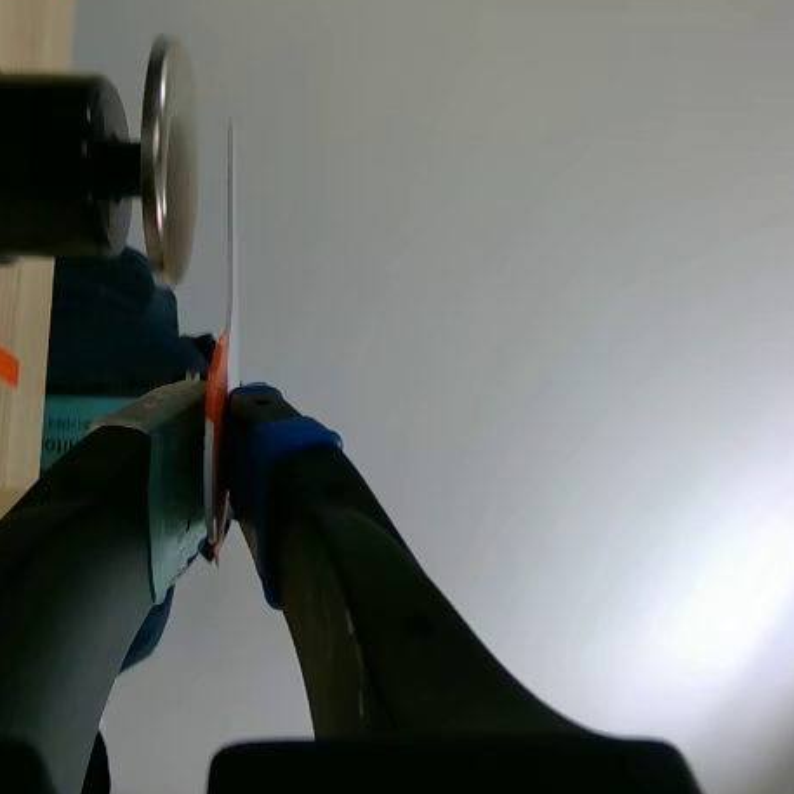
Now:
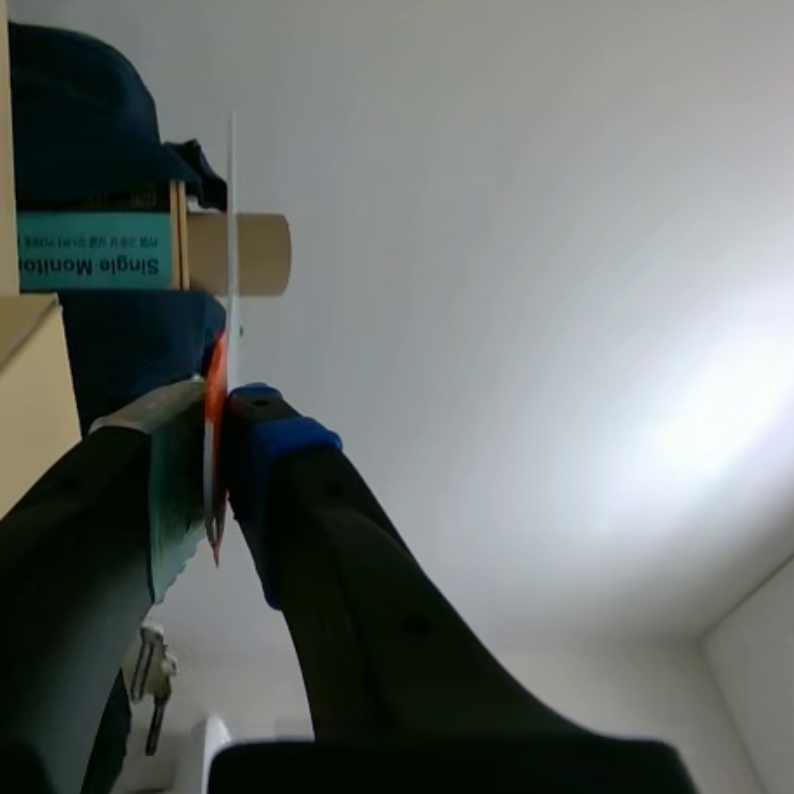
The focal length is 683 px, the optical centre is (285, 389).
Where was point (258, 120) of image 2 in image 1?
[268, 312]
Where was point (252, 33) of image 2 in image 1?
[267, 239]
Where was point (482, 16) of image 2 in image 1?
[471, 232]
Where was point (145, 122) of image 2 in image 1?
[166, 317]
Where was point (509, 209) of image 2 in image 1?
[502, 398]
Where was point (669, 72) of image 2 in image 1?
[642, 282]
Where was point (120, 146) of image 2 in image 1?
[144, 340]
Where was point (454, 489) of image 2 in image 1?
hidden
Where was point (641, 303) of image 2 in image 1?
[635, 490]
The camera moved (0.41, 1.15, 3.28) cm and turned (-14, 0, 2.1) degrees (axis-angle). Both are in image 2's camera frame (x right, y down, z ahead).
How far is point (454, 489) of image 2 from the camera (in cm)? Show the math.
Match in image 1: hidden, so can't triangulate
Estimated depth ≈ 172.7 cm
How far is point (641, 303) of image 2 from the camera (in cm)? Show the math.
Match in image 1: (635, 490)
Lens distortion: small
With the camera's turn undone = (635, 490) rotated by (14, 0, -2.1) degrees = (634, 309)
Shift in x = 634 - 641 = -7 px, too small to triangulate
Estimated depth ≈ 129.7 cm
